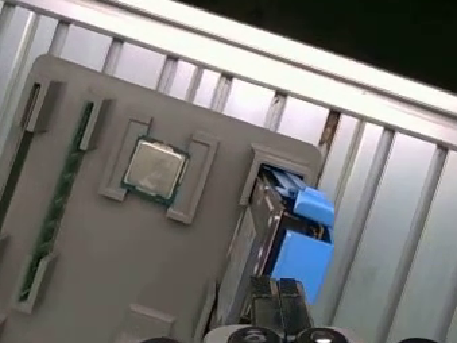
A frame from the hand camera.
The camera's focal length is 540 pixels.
the processor chip at column 155, row 168 aperture needed:
3.4 centimeters
nearer item, the memory stick at column 53, row 218 vs the disk at column 301, row 238:
the disk
camera-to-processor chip at column 155, row 168 distance:
35.1 centimeters
